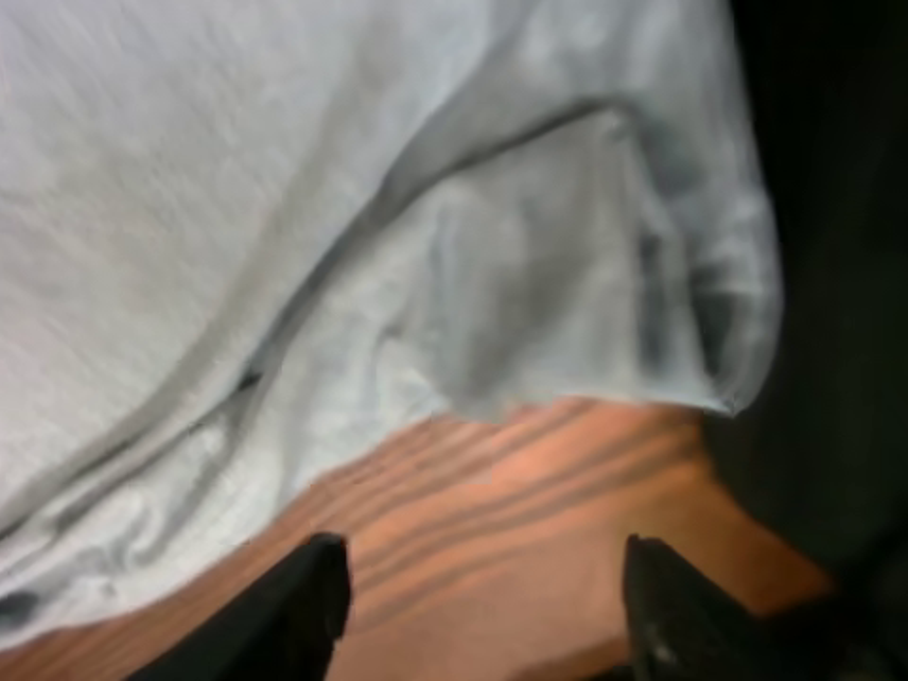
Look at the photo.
**Question:** Would the black garment at column 905, row 454 remain out ahead of the end effector after it moves 10 cm forward?
a. No b. Yes
**Answer:** a

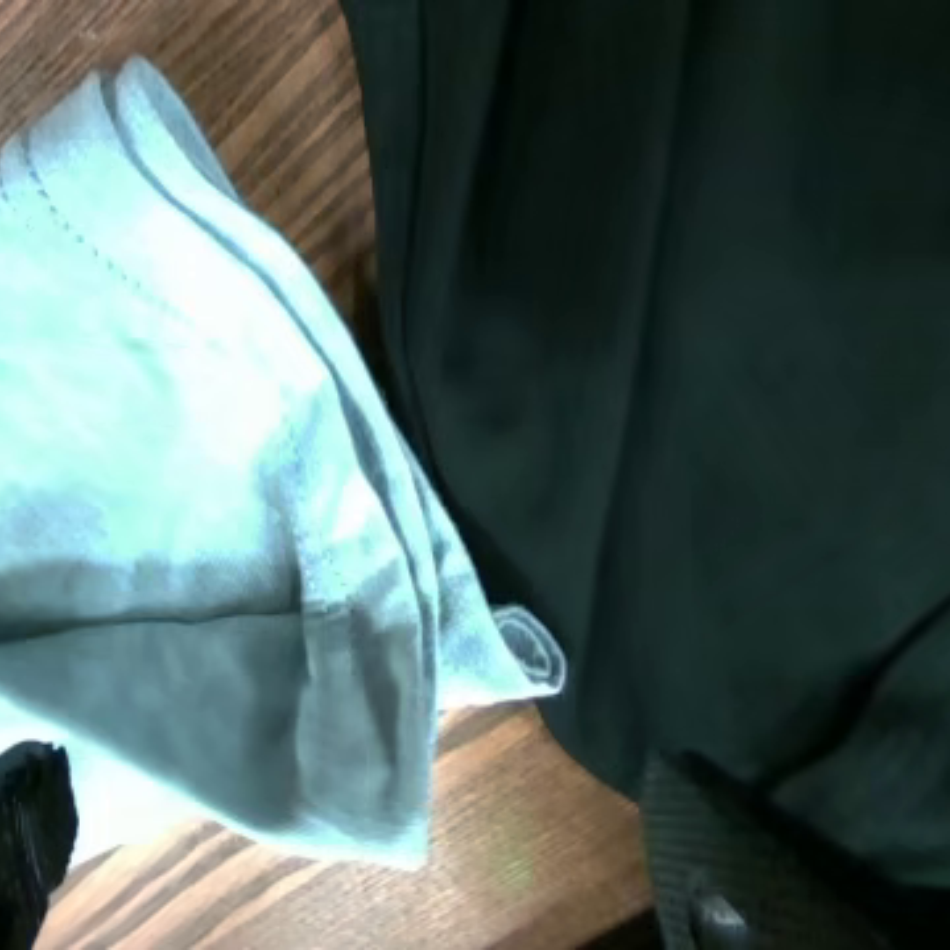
**Question:** Would the black garment at column 795, row 236 remain out ahead of the end effector after it moves 4 cm forward?
a. Yes b. No
**Answer:** a

